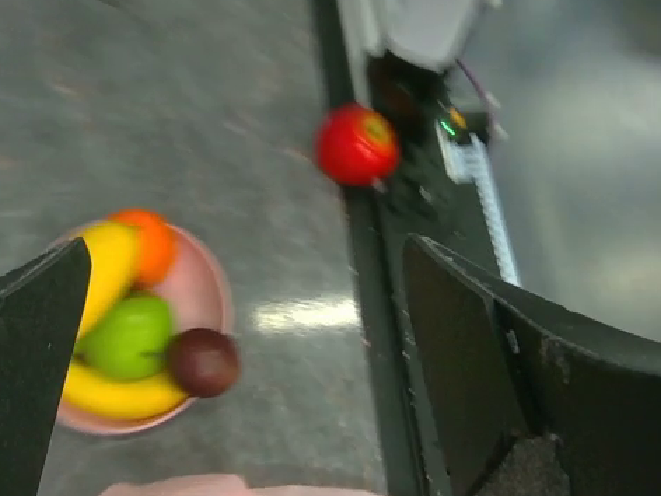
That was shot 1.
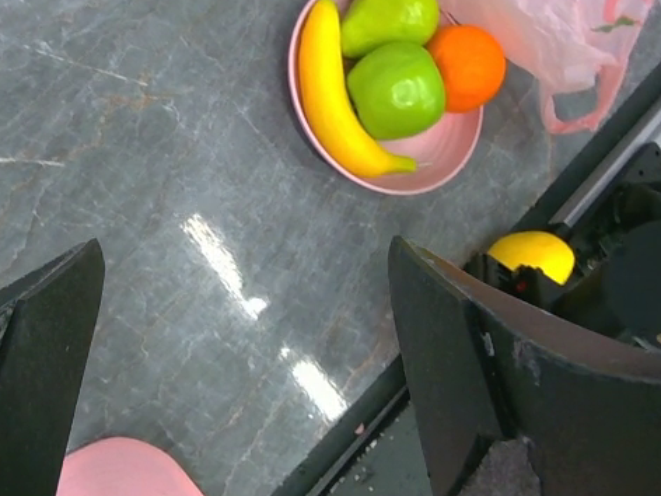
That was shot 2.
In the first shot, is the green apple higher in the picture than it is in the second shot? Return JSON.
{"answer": "no"}
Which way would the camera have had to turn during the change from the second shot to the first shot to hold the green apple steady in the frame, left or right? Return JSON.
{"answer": "left"}
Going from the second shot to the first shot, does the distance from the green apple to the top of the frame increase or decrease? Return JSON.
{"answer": "increase"}
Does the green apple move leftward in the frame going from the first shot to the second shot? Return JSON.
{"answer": "no"}
